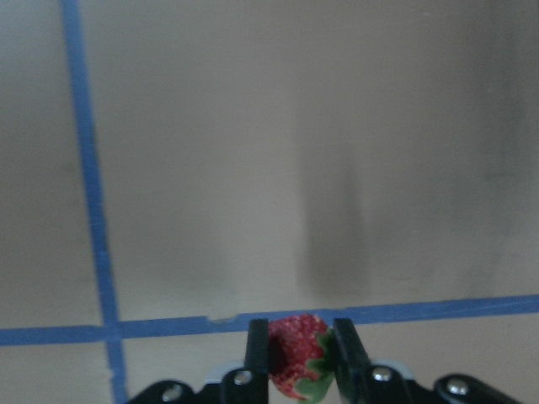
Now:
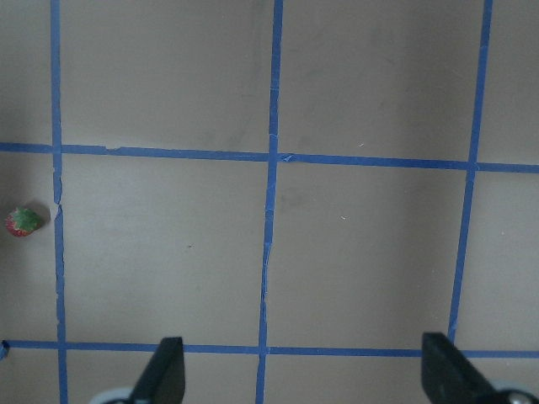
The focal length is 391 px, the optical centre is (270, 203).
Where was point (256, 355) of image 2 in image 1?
out of view
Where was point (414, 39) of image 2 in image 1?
out of view
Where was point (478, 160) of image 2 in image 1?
out of view
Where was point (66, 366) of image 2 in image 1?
out of view
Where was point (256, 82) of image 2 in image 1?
[515, 145]
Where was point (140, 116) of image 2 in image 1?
[270, 247]
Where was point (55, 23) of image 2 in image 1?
[83, 81]
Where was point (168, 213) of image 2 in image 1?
out of view
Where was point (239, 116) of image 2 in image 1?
[483, 221]
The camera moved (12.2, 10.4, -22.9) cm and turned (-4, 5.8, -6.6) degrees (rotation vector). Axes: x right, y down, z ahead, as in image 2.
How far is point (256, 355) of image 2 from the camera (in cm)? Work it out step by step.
In image 1: out of view, so can't triangulate
Estimated depth ≈ 48.4 cm
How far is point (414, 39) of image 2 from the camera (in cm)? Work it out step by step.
In image 1: out of view, so can't triangulate
Estimated depth ≈ 43.5 cm
